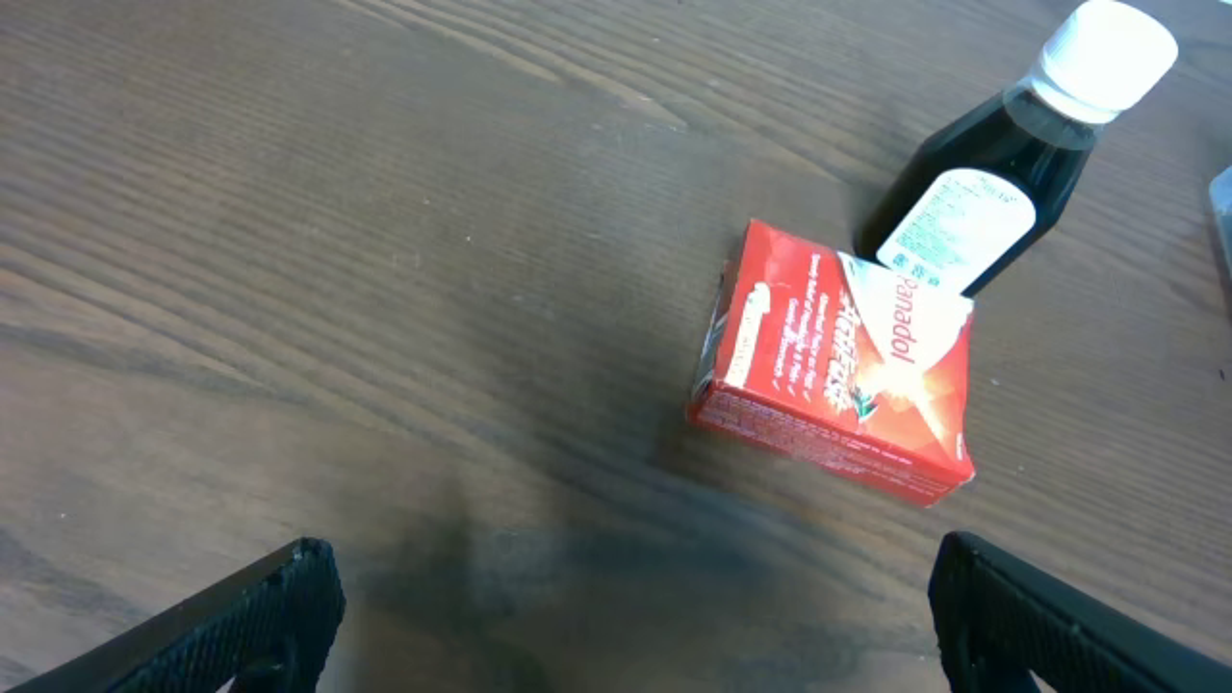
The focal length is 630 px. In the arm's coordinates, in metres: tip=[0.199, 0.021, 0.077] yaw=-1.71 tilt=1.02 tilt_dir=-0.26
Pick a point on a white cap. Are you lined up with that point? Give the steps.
White cap: at (1105, 58)
Going straight down, the gripper lands at: (551, 640)
Error right in the picture ≈ 0.135 m
Error up in the picture ≈ 0.140 m
Picture right, in the arm's axes = (cos(yaw), sin(yaw)) = (cos(-1.71), sin(-1.71)) = (-0.139, -0.990)
Picture up, in the arm's axes = (-sin(yaw), cos(yaw)) = (0.990, -0.139)
Move = error right × picture right + error up × picture up = 0.135 × (-0.139, -0.990) + 0.140 × (0.990, -0.139) = (0.120, -0.153) m
New position = tip + move = (0.199, 0.021) + (0.120, -0.153) = (0.319, -0.132) m
Distance to move = √(0.120² + (-0.153)²) = 0.194 m
Lined up (within 0.02 m)? 0.194 ≥ 0.02, so no
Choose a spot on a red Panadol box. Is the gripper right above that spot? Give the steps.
Red Panadol box: at (832, 374)
Going straight down, the gripper lands at: (551, 640)
Error right in the picture ≈ 0.079 m
Error up in the picture ≈ 0.075 m
Picture right, in the arm's axes = (cos(yaw), sin(yaw)) = (cos(-1.71), sin(-1.71)) = (-0.139, -0.990)
Picture up, in the arm's axes = (-sin(yaw), cos(yaw)) = (0.990, -0.139)
Move = error right × picture right + error up × picture up = 0.079 × (-0.139, -0.990) + 0.075 × (0.990, -0.139) = (0.063, -0.089) m
New position = tip + move = (0.199, 0.021) + (0.063, -0.089) = (0.262, -0.068) m
Distance to move = √(0.063² + (-0.089)²) = 0.109 m
Lined up (within 0.02 m)? 0.109 ≥ 0.02, so no
